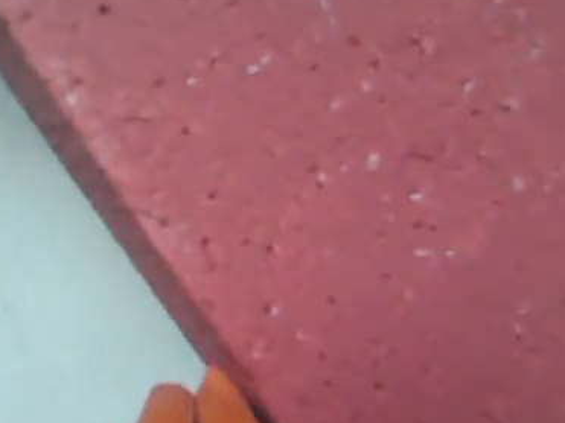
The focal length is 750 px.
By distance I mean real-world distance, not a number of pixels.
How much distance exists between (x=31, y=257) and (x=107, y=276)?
1.7cm

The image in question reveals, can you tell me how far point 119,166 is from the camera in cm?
9.5

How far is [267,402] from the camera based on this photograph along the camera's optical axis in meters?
0.103

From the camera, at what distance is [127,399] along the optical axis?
17.1 centimetres

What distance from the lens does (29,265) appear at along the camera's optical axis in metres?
0.163

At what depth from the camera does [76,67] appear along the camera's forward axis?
9.3cm

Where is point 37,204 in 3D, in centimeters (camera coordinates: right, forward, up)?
(-5.4, 16.1, 0.2)

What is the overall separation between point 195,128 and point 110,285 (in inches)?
3.15

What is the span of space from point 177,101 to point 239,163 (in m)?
0.011

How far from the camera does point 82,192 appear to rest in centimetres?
16.2

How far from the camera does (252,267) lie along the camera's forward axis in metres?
0.100

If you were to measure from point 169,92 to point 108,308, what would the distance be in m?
0.085

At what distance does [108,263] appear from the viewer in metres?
0.166

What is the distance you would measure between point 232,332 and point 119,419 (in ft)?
0.274

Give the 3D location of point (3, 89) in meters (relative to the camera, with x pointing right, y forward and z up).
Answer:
(-0.059, 0.157, 0.026)

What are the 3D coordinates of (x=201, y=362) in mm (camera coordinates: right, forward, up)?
(-19, 172, -35)

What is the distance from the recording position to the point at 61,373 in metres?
0.168
